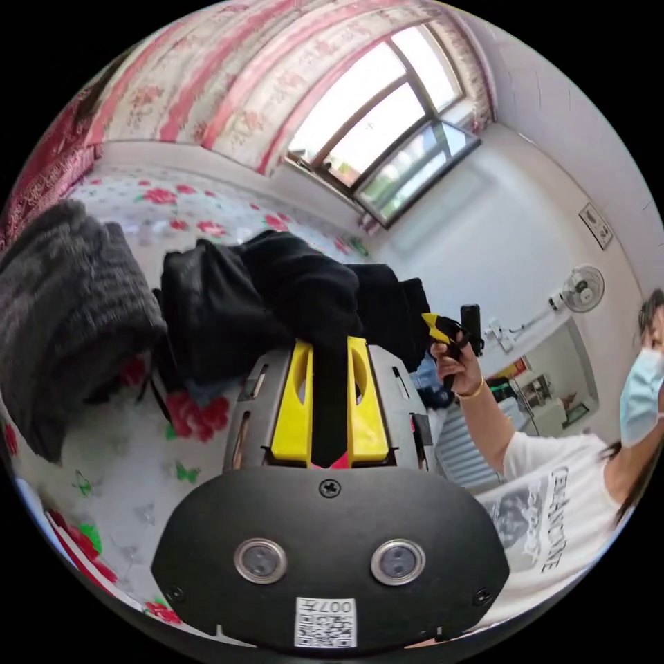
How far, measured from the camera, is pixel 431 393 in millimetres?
1031
